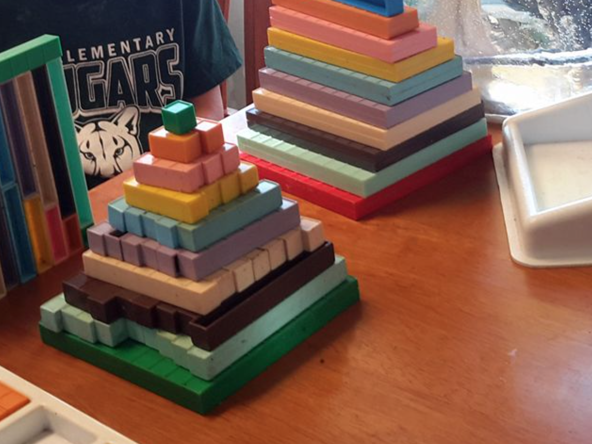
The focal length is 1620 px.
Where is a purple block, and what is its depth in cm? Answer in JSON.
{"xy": [361, 103], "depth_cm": 83.3}
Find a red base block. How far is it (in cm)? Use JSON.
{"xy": [375, 200], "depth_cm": 83.1}
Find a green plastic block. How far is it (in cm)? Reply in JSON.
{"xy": [185, 379], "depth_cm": 70.6}
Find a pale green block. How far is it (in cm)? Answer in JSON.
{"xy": [352, 172], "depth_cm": 83.5}
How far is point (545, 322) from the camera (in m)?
0.73
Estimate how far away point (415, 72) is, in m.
0.83
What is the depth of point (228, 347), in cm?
70.9
